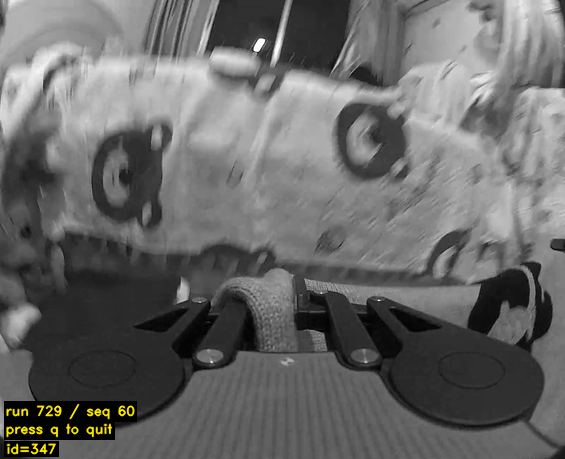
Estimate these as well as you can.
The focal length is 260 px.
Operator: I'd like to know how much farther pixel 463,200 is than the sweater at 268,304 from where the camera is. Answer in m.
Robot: 0.61 m
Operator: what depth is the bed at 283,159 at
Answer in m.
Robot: 0.57 m
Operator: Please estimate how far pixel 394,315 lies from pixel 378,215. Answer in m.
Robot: 0.61 m
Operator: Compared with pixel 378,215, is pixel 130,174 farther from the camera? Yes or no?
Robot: no
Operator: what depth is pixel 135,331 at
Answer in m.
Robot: 0.06 m
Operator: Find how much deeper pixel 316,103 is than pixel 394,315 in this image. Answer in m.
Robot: 0.47 m
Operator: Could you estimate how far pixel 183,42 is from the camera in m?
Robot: 1.78 m
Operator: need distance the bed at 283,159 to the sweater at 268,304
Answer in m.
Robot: 0.50 m
